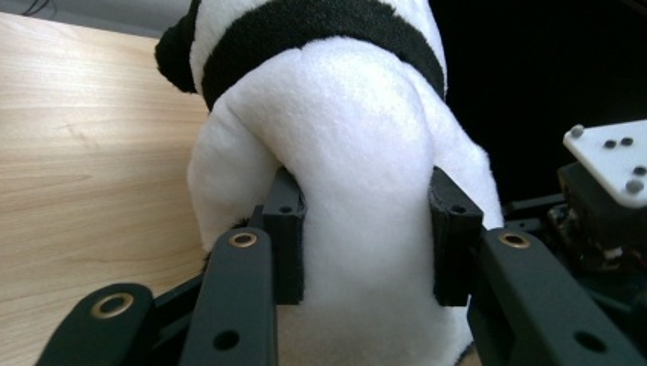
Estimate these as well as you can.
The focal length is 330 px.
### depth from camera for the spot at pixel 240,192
10.7 centimeters

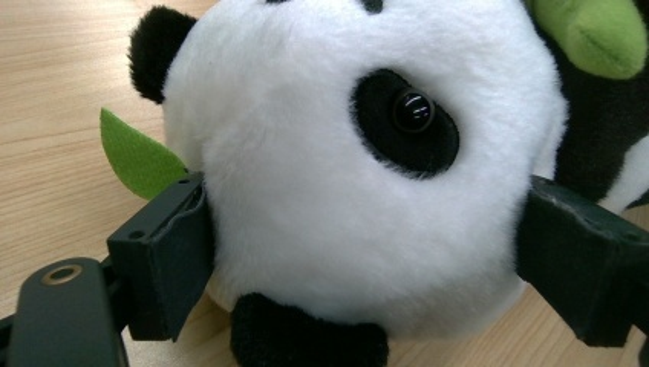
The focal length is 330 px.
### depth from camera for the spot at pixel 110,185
13.9 centimeters

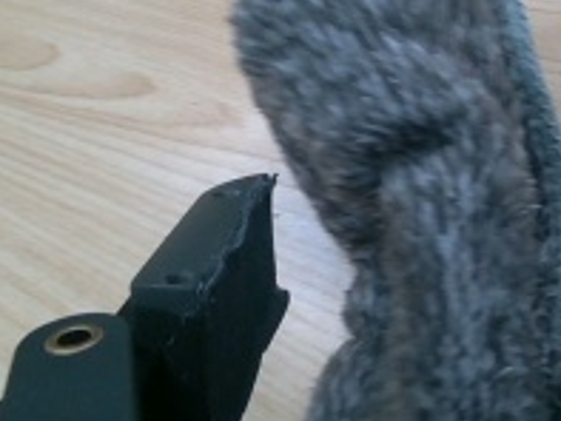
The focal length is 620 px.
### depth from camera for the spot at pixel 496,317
7.8 centimeters

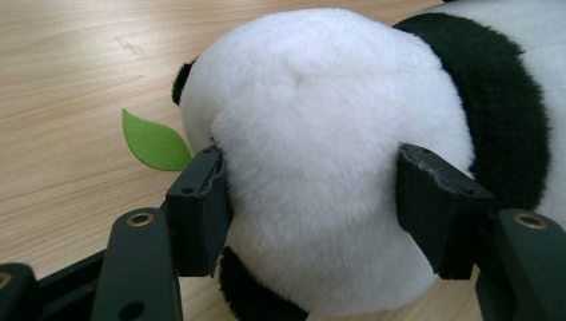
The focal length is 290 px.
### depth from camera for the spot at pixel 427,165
7.4 centimeters

